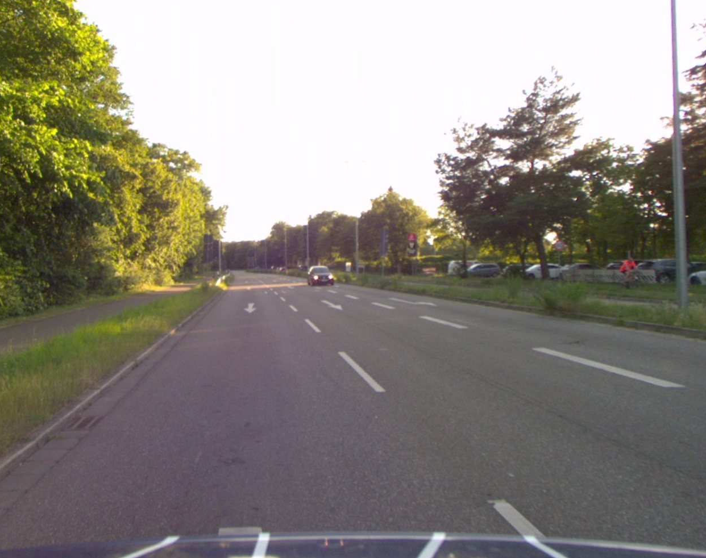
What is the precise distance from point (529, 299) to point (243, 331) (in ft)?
29.6

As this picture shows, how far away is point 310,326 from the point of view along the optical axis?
14.3 m

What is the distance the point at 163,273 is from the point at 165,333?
114 feet

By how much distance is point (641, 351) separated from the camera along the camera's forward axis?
1010 centimetres

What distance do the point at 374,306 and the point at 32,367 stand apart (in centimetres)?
1474

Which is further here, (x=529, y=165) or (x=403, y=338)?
(x=529, y=165)

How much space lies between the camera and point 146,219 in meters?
29.7

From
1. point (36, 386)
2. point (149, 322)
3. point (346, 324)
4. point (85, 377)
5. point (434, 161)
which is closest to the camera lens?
point (36, 386)

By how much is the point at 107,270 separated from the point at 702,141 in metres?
45.2

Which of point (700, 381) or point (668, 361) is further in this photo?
point (668, 361)

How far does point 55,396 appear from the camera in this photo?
5.67 metres

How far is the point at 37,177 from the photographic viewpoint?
523 inches

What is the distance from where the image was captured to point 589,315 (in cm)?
1400

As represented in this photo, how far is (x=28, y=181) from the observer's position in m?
12.8

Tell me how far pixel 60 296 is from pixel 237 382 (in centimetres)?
1497

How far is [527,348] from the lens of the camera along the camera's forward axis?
33.8 ft

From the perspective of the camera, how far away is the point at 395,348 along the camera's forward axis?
34.6 ft

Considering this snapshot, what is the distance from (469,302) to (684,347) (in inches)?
394

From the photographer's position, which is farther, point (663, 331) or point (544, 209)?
point (544, 209)

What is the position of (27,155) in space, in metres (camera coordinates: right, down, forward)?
(-7.70, -2.89, 11.02)

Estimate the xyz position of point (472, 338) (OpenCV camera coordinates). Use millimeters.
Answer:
(2409, 1278, 11667)

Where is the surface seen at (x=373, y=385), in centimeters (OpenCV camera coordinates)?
(21, 148, 738)

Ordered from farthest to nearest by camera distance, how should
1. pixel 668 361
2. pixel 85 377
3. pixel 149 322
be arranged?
1. pixel 149 322
2. pixel 668 361
3. pixel 85 377
